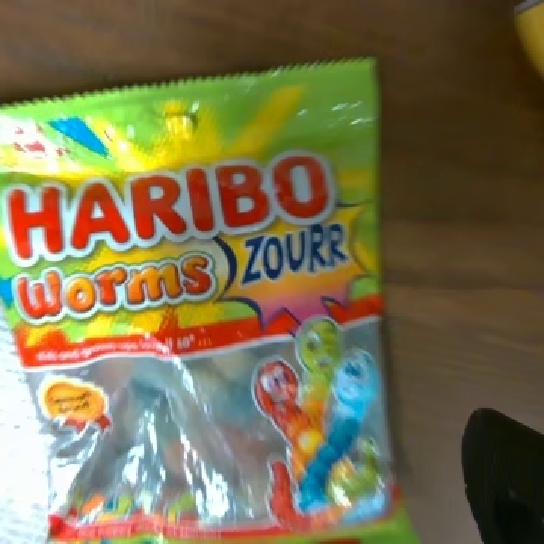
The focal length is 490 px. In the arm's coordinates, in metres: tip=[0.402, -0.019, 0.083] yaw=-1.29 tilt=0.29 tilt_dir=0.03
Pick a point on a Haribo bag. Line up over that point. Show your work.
Haribo bag: pixel (171, 198)
Spot straight below the gripper: (205, 348)
Error right in the picture ≈ -0.011 m
Error up in the picture ≈ 0.048 m
Picture right, in the arm's axes = (cos(yaw), sin(yaw)) = (cos(-1.29), sin(-1.29)) = (0.277, -0.961)
Picture up, in the arm's axes = (-sin(yaw), cos(yaw)) = (0.961, 0.277)
Move = error right × picture right + error up × picture up = -0.011 × (0.277, -0.961) + 0.048 × (0.961, 0.277) = (0.043, 0.024) m
Goal = tip + move = (0.402, -0.019) + (0.043, 0.024) = (0.445, 0.005) m
Length of the move = √(0.043² + 0.024²) = 0.049 m
Lined up to begin with (within 0.02 m)? 0.049 ≥ 0.02, so no
